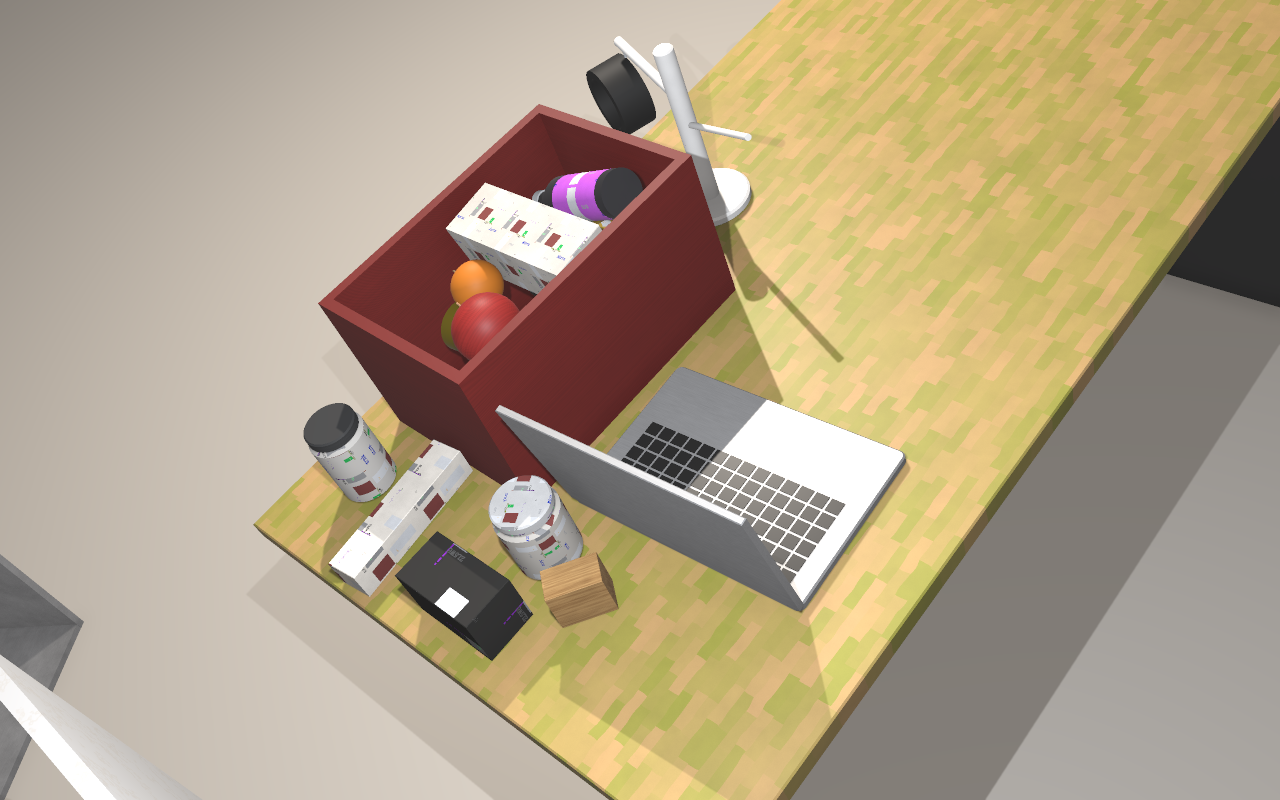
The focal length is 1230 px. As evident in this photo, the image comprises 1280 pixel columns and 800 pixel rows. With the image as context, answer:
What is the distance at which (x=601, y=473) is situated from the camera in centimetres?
120.8

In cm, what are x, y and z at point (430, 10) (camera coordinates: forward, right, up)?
(388.3, -66.4, 123.4)

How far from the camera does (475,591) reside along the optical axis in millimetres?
1268

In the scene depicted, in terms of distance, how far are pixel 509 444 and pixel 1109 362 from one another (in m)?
1.375

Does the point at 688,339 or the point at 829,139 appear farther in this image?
the point at 829,139

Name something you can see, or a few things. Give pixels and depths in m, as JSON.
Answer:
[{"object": "box", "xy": [401, 517], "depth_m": 1.407}, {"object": "bottle", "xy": [592, 193], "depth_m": 1.418}]

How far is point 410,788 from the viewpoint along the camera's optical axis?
2127 millimetres

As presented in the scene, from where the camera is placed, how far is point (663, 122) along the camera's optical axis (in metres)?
1.814

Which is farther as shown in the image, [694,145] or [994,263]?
[694,145]

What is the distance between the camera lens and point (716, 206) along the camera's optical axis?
1636 millimetres

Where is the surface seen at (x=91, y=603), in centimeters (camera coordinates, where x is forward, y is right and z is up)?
(264.1, -118.2, -43.8)

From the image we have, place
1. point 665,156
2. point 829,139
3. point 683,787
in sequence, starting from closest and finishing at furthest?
1. point 683,787
2. point 665,156
3. point 829,139

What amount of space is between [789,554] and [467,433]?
15.27 inches

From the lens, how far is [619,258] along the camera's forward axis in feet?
4.473

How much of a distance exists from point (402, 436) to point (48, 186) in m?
2.898

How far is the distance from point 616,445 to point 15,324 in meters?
2.654

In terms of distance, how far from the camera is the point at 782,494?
1307 mm

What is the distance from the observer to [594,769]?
46.52 inches
